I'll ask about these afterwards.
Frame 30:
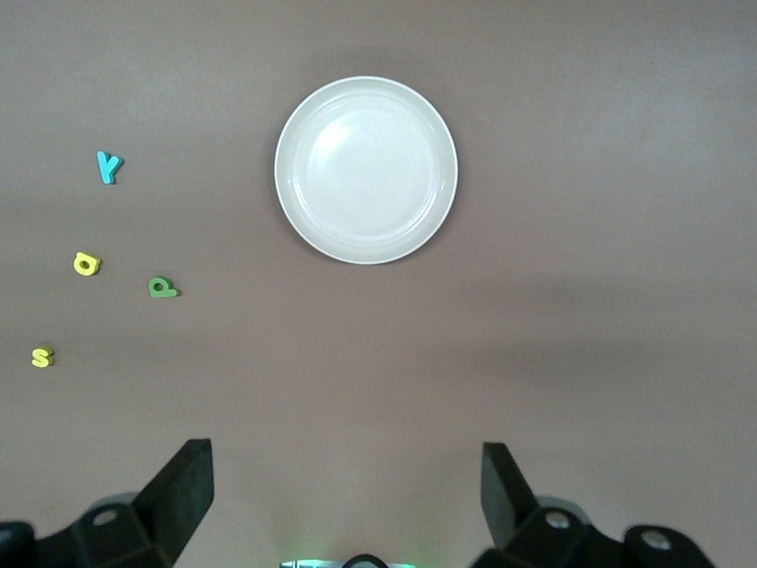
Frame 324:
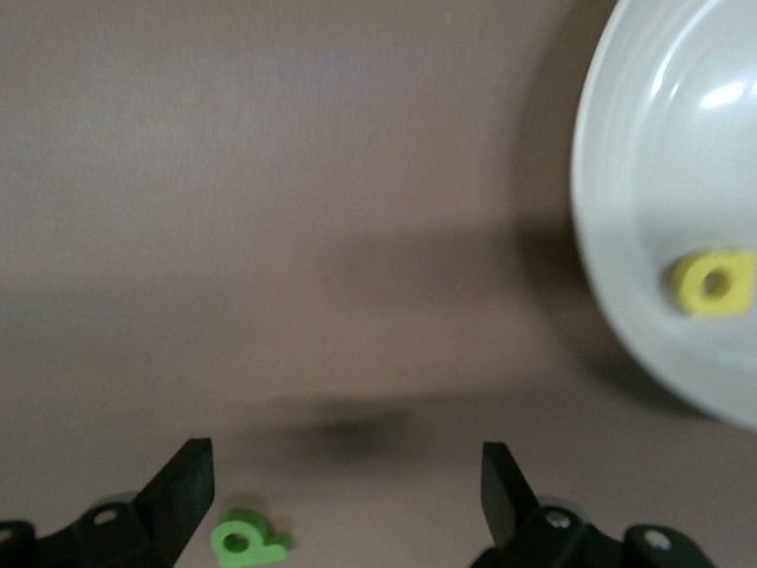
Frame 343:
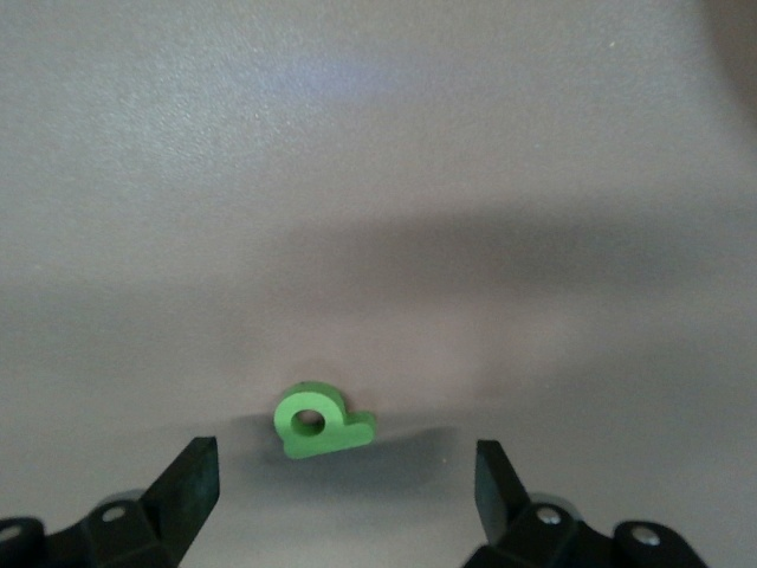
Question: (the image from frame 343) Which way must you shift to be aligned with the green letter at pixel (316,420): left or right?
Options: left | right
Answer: left

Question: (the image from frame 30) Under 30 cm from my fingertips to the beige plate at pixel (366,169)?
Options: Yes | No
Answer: No

